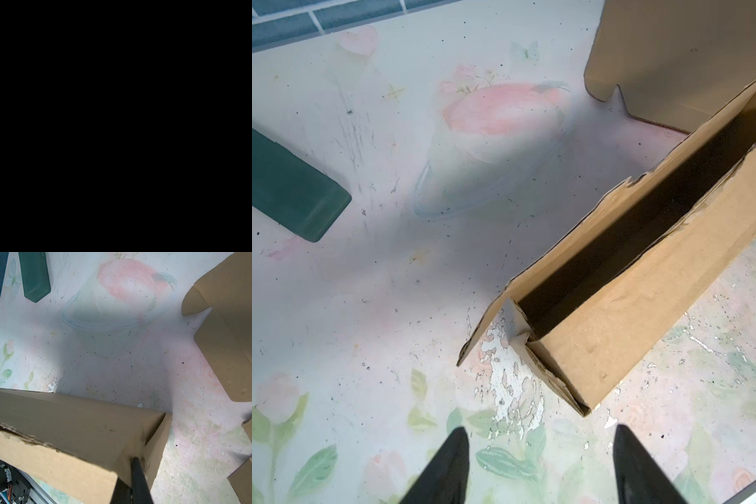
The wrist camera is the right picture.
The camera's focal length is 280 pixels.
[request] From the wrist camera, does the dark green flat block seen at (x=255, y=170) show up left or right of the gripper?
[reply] Left.
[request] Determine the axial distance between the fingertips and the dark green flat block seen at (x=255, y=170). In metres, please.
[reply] ~0.27 metres.
